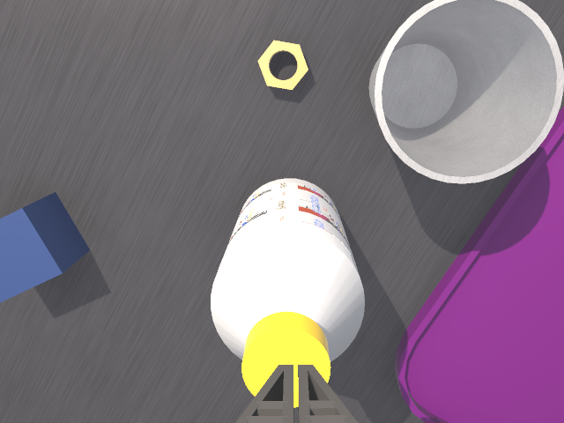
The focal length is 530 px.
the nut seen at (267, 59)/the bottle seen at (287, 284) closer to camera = bottle
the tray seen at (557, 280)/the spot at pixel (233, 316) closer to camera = spot at pixel (233, 316)
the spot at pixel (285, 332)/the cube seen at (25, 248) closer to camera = spot at pixel (285, 332)
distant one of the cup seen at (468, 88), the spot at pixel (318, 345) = cup seen at (468, 88)
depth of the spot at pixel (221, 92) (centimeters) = 32.5
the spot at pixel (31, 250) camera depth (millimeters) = 306
